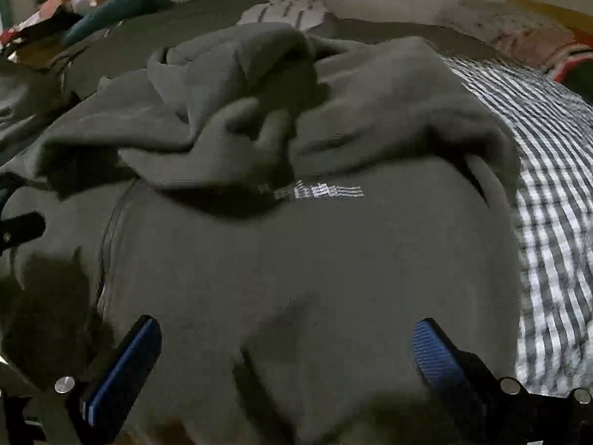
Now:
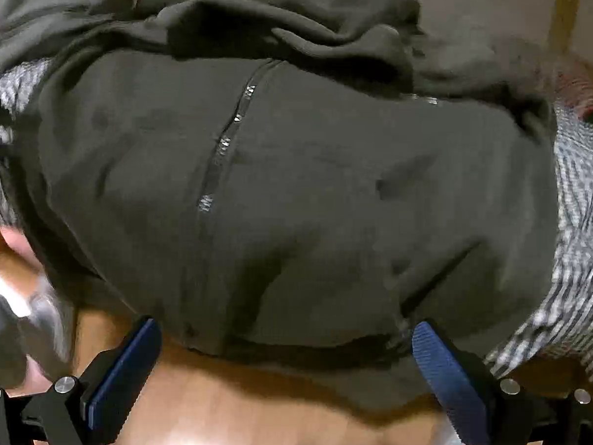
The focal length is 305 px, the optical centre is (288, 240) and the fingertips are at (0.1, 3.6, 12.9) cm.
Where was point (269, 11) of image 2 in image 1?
[106, 133]
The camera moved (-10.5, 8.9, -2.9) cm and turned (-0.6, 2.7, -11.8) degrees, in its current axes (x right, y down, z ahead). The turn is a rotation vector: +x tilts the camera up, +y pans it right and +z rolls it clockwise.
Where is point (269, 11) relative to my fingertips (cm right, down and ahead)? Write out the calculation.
Same point in image 1: (106, 133)
Lens distortion: too large to triangulate
Estimated depth ≈ 20.4 cm
Right of the camera ≈ -1.6 cm
Down from the camera ≈ -19.4 cm
From the fingertips = (right, down, depth) - fingertips = (-1.6, -19.4, 20.4) - (0.1, 3.6, 12.9) = (-1.7, -23.0, 7.5) cm
Between the fingers? no
